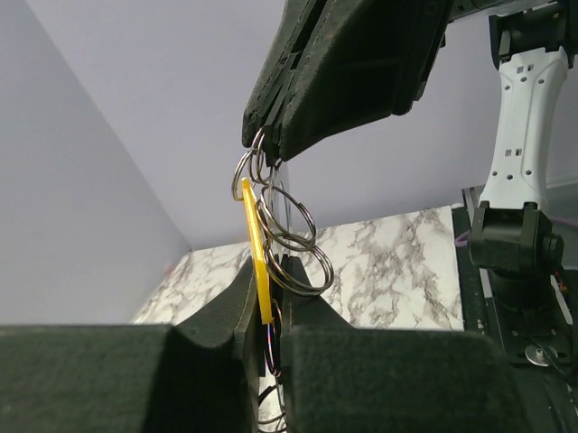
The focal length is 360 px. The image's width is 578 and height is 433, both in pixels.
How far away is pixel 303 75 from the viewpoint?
0.364 ft

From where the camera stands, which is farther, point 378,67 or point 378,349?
point 378,67

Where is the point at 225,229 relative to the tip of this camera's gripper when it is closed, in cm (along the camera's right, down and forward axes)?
(-17.5, 0.5, 81.5)

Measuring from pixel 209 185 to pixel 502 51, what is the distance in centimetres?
67.1

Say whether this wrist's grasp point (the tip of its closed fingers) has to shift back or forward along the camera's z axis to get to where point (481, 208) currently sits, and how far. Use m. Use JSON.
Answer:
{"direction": "forward", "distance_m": 0.259}

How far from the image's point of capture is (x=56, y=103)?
755 mm

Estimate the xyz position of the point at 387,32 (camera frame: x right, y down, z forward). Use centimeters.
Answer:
(3.8, -7.6, 14.0)

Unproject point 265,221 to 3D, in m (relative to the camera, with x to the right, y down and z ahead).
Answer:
(-0.008, 0.000, 0.114)

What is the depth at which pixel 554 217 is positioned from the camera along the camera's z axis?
0.561 m

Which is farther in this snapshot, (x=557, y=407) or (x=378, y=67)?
(x=557, y=407)

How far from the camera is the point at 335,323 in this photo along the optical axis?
78mm

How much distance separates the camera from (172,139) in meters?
0.845

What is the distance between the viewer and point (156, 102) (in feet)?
2.624

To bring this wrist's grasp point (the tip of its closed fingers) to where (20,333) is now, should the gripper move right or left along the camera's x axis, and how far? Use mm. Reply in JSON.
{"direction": "left", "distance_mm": 19}

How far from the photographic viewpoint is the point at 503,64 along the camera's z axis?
0.423 m

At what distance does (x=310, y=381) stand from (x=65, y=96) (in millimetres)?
946

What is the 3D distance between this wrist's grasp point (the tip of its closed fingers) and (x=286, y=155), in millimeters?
54

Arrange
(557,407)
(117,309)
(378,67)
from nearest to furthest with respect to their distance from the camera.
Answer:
(378,67) → (557,407) → (117,309)

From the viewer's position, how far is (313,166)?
783 millimetres

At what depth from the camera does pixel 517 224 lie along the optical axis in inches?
15.00

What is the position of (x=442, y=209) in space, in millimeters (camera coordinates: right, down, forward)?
(300, -22, 704)

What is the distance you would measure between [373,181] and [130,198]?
1.954ft

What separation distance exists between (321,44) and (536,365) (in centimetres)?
44.1

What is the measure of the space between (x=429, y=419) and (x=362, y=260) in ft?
2.157

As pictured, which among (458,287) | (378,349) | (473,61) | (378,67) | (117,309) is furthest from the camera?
(117,309)

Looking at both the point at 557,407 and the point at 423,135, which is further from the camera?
the point at 423,135

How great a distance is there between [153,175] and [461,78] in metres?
0.738
